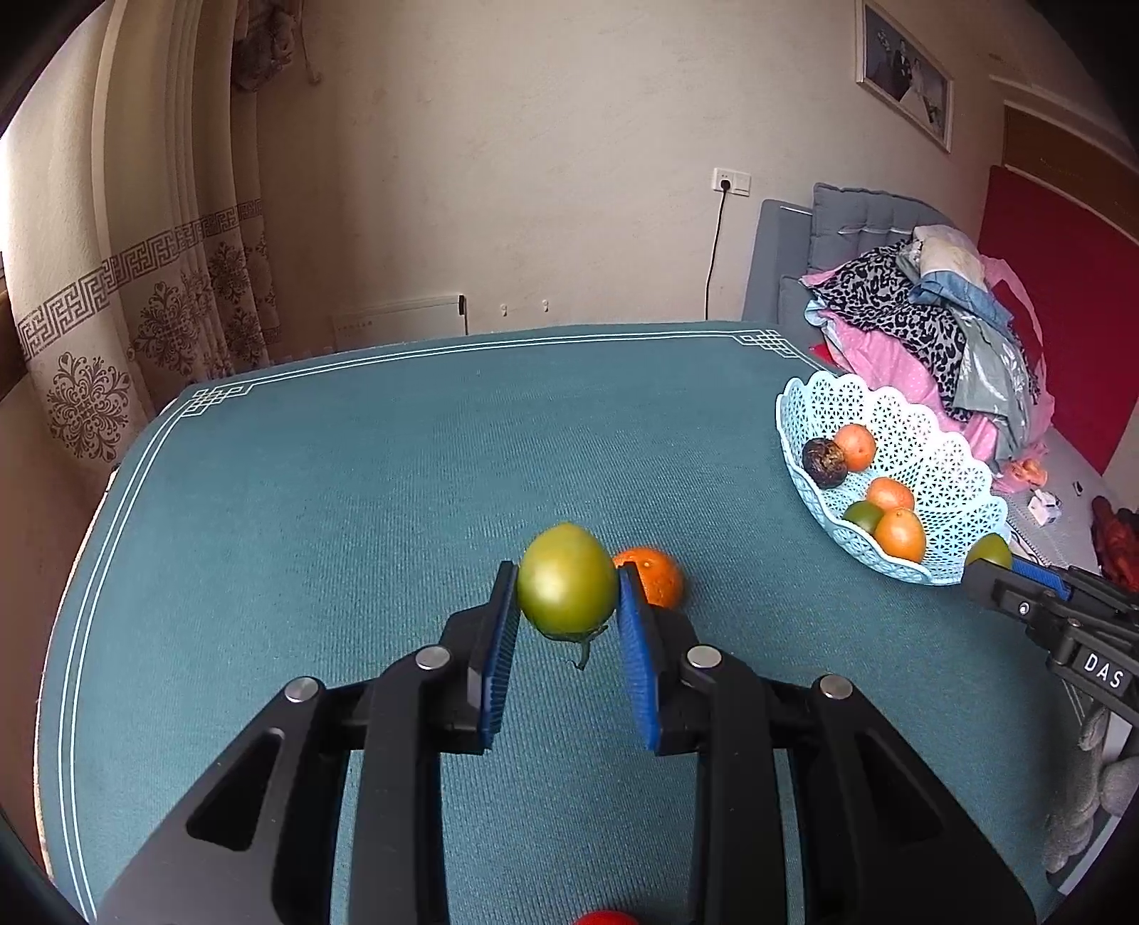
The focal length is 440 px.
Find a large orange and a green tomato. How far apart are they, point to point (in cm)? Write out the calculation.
Large orange: at (883, 492), depth ≈ 25.1 cm
Green tomato: at (567, 576), depth ≈ 10.8 cm
Gap across the image ≈ 22.6 cm
Depth gap = 25.1 − 10.8 = 14.3 cm
Distance = √(gap across the image² + depth gap²) = √(22.6² + 14.3²) = 26.7 cm
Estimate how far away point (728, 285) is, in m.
1.57
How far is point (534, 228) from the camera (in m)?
1.22
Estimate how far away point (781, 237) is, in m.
1.37
